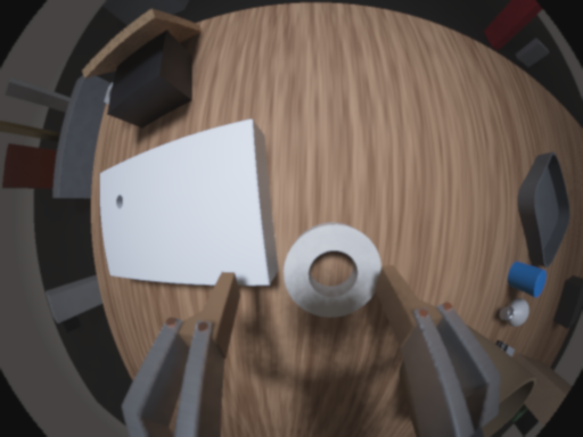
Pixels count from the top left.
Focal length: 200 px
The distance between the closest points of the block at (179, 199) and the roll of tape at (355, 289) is 0.007 metres.
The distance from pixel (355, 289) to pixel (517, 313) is 0.197 metres.
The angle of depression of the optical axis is 82 deg.
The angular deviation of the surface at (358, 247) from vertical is 90 deg.
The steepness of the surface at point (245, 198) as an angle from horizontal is 0 deg.
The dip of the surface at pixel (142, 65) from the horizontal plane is 0 deg.
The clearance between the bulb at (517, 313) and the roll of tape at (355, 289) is 0.165 metres.
